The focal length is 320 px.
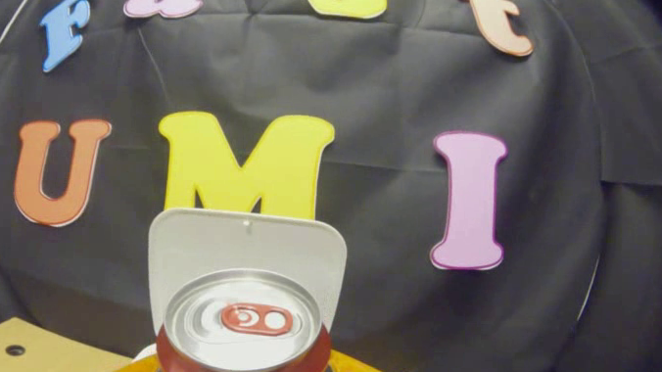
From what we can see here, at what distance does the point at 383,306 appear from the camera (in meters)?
0.57

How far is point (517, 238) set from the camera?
57.8 cm

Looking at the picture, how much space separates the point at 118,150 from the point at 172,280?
459 millimetres

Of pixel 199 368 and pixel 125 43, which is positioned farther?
pixel 125 43

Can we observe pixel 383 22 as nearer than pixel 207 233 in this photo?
No

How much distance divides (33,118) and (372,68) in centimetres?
84.8

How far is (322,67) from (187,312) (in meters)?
0.62

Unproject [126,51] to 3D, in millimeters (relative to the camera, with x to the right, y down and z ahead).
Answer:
(-462, -396, 578)

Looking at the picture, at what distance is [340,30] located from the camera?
0.61m

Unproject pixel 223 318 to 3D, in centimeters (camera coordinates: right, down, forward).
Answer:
(-3.3, 4.9, 8.9)

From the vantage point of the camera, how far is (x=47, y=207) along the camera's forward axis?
1.656ft

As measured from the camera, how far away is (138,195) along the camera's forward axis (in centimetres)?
55.2

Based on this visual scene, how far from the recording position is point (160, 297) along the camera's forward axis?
10.53 inches

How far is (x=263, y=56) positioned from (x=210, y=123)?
20.3 centimetres

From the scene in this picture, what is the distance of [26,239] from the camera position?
48.1 cm

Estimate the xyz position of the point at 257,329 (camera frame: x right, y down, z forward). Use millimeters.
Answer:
(-22, 52, 89)

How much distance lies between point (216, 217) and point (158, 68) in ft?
1.76

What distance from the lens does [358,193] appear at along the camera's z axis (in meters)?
0.59

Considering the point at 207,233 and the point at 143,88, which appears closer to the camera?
the point at 207,233

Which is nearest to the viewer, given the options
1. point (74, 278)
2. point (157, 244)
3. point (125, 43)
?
point (157, 244)

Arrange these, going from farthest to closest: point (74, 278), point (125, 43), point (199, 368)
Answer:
point (125, 43) → point (74, 278) → point (199, 368)

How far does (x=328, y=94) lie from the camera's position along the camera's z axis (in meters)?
0.60

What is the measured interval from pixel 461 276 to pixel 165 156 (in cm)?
66.0
